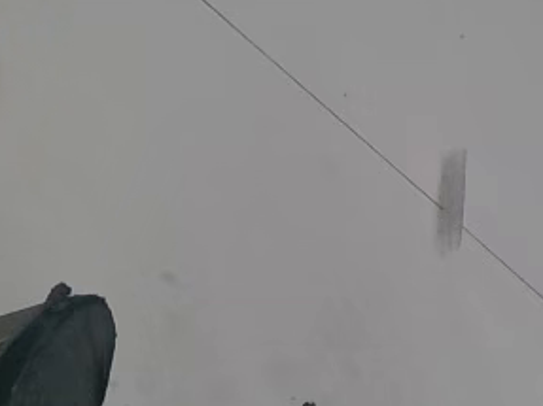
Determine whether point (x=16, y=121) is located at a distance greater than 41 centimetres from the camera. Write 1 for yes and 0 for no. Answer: 0
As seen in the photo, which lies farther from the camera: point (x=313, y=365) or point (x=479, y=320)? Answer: point (x=479, y=320)
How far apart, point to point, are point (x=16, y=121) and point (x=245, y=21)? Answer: 11.8 centimetres
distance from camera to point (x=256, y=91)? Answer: 29.3 centimetres
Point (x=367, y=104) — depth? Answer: 32.6 centimetres
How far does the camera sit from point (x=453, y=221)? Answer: 31.4 centimetres
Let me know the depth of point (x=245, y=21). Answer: 31.2 centimetres
